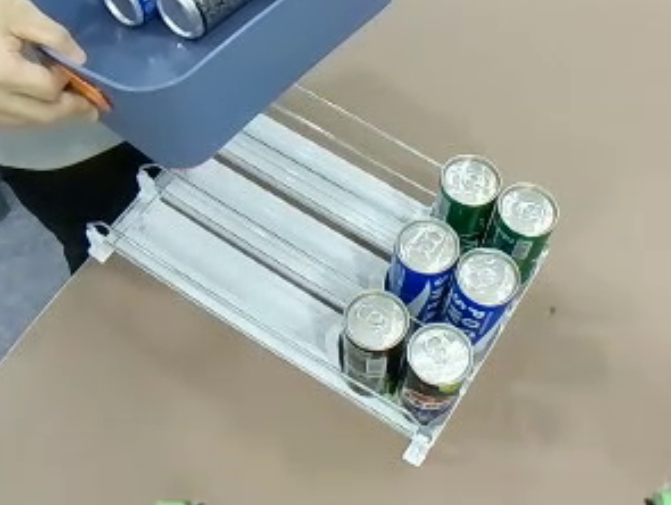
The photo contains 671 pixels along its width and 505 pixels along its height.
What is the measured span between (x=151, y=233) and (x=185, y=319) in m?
0.098

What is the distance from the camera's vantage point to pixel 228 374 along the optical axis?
2.431 ft

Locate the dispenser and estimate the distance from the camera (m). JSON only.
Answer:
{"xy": [255, 217], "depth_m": 0.812}

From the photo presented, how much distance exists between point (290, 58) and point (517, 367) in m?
0.357

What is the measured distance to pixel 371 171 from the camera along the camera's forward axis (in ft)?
2.775

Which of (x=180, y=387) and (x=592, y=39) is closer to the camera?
(x=180, y=387)

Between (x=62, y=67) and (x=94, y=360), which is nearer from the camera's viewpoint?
(x=62, y=67)

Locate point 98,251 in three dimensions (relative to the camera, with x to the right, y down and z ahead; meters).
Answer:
(-0.234, -0.001, 0.788)

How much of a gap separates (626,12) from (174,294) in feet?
2.182

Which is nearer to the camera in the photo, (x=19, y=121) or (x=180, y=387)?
(x=19, y=121)

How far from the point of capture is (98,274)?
2.576 ft

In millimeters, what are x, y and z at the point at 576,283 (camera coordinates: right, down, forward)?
(240, 31, 793)

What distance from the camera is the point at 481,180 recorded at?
0.678m

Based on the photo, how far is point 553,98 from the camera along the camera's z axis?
0.901m

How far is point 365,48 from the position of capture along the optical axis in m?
0.928

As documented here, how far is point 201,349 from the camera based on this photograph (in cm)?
75.1

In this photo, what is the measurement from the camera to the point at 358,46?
930 millimetres

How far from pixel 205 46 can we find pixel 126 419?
0.334m
